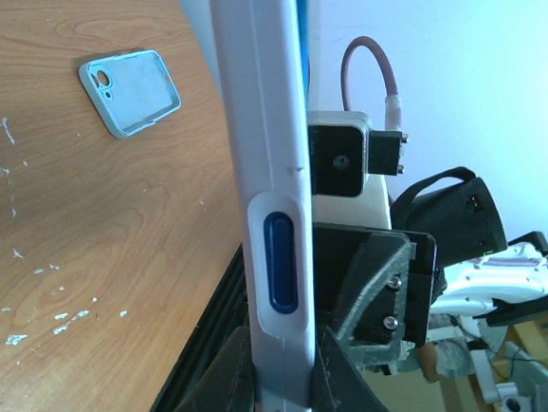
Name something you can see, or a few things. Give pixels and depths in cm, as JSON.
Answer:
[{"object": "case", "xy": [138, 92], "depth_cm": 42.0}]

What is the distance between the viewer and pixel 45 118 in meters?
0.30

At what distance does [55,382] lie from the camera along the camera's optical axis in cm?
24.4

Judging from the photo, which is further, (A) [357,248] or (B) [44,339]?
(B) [44,339]

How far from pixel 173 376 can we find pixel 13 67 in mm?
295

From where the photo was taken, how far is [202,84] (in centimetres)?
59.8

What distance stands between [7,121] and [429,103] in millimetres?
602

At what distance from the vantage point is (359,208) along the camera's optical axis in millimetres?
212

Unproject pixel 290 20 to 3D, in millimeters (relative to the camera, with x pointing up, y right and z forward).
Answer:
(24, 2, 49)

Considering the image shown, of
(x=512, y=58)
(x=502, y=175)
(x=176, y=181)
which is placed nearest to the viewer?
(x=176, y=181)

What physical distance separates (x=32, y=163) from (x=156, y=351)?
7.51 inches

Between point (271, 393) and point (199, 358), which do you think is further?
point (199, 358)

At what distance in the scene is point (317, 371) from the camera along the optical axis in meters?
0.07

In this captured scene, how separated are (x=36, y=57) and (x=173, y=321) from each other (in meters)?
0.26

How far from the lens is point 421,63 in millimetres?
613

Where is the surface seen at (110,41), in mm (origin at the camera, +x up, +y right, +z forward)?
(180, -179, 406)

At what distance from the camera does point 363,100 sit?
65.1 centimetres

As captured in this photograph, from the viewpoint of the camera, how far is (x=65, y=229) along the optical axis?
285mm
